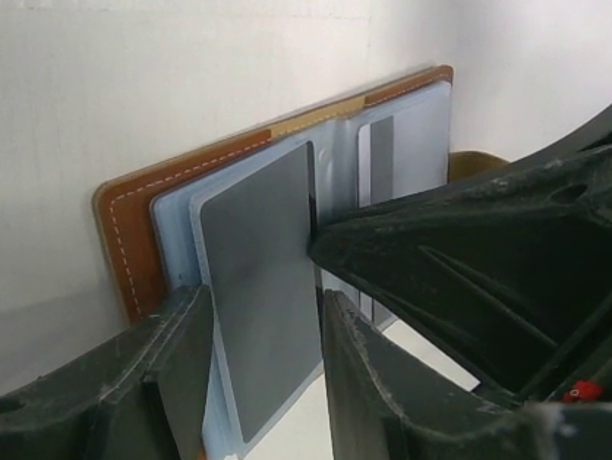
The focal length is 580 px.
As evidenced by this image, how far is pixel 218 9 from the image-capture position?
0.494 feet

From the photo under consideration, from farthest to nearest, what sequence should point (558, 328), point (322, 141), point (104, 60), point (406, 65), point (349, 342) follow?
point (406, 65)
point (322, 141)
point (558, 328)
point (104, 60)
point (349, 342)

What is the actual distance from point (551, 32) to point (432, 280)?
194 mm

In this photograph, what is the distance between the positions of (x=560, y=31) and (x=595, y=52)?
0.065 meters

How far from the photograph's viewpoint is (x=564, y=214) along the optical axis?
0.486 ft

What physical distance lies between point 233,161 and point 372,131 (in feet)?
0.200

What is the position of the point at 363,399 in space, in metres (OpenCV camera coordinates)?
(0.008, 0.024, 0.081)

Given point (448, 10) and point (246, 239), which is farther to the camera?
point (448, 10)

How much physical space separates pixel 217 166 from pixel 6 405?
3.94 inches

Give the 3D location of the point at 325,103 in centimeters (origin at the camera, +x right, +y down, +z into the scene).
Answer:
(0.6, -4.2, 19.0)

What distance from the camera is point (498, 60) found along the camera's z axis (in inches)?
10.51

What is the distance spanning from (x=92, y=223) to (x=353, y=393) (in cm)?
8.4

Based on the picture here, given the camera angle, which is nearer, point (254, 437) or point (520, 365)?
point (520, 365)

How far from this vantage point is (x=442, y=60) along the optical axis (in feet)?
0.762

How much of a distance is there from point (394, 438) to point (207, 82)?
11.8 cm

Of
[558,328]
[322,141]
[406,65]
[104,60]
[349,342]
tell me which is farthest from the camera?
[406,65]

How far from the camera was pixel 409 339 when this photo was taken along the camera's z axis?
11.13 inches

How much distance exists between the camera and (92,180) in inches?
5.42

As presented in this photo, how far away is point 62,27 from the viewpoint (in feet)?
0.402

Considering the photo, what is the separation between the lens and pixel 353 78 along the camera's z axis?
196mm

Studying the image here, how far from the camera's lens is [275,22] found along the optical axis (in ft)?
0.544

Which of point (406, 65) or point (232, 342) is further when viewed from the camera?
point (406, 65)

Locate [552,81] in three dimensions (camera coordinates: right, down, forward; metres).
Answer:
(0.136, -0.082, 0.320)
